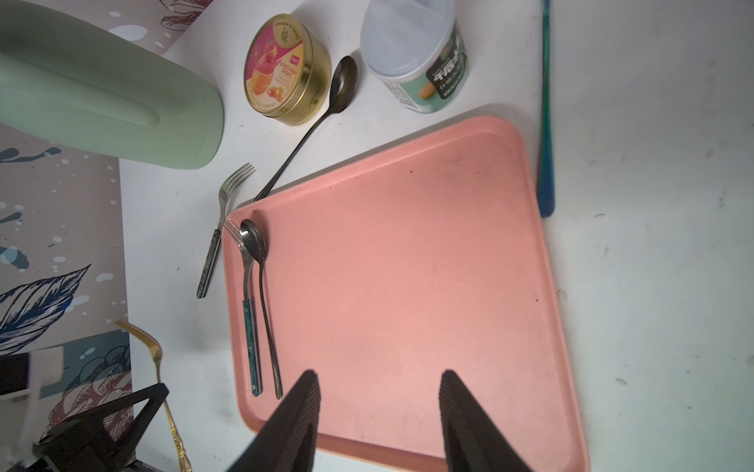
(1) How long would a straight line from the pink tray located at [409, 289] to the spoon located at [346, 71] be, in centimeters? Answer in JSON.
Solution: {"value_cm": 21}
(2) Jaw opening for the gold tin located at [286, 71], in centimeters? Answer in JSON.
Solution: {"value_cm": 10}
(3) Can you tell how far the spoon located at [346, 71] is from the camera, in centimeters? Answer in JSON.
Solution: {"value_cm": 26}
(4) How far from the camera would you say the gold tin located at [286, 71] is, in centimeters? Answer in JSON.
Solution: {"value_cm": 28}
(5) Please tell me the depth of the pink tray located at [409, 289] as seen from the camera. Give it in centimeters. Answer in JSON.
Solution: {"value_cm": 25}
